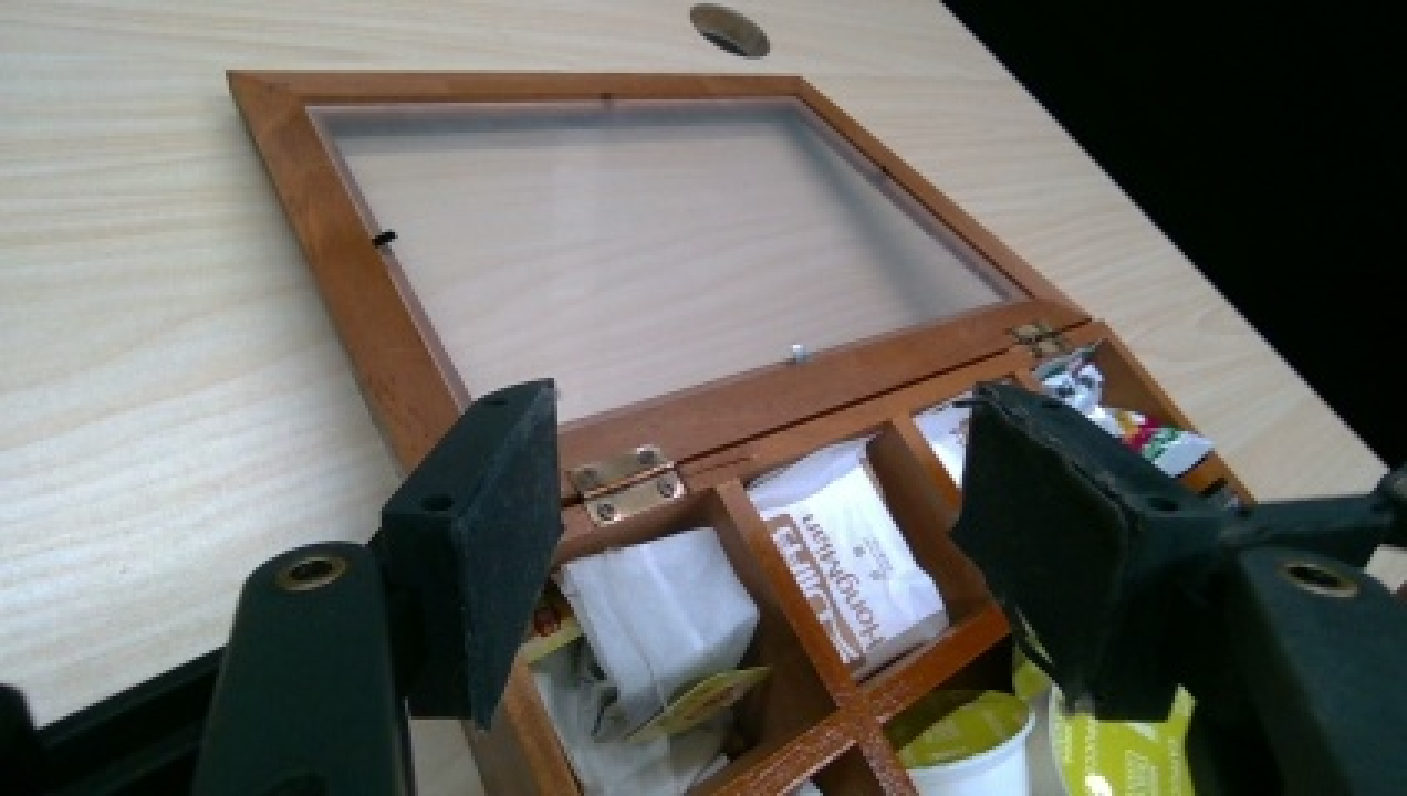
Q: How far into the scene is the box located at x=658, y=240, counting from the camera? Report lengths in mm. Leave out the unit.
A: 287
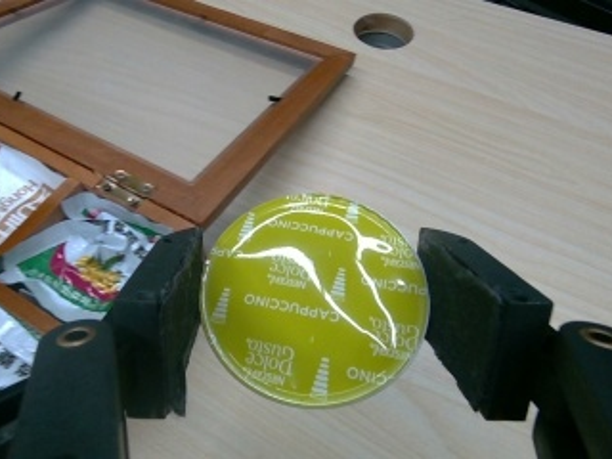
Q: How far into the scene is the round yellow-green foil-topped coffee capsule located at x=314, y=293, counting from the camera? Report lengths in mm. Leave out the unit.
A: 82
